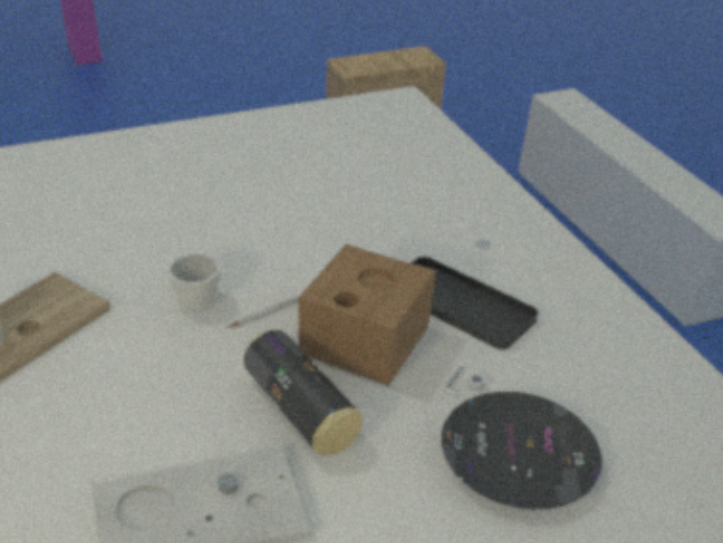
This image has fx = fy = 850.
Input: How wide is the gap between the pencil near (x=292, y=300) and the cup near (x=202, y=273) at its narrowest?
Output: 0.04m
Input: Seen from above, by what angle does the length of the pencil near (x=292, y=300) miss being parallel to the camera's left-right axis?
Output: 37 degrees
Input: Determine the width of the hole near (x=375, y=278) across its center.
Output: 0.04m
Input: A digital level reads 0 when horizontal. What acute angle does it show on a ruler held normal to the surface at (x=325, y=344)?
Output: 0 degrees
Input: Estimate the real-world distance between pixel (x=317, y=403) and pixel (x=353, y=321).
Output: 0.10m
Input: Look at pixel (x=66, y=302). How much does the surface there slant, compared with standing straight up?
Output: 90 degrees
